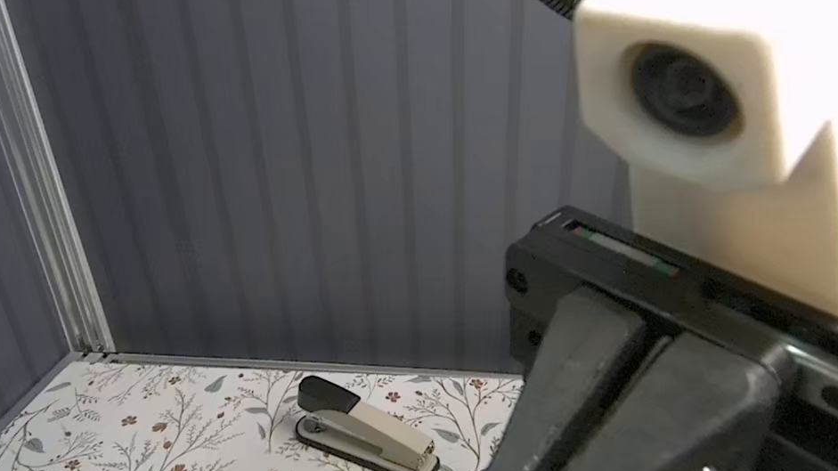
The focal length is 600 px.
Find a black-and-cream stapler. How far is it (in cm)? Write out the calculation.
Location: (355, 431)
Endpoints: (298, 404), (438, 464)
Size in pixels = √((438 - 298)² + (464 - 404)²) = 152 px
True size ≈ 14.8 cm
Distance = focal length × true size / size in pixels = 600 × 14.8 / 152 = 58.4 cm
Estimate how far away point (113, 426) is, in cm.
65.3
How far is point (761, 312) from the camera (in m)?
0.135
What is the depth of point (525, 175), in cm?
64.8
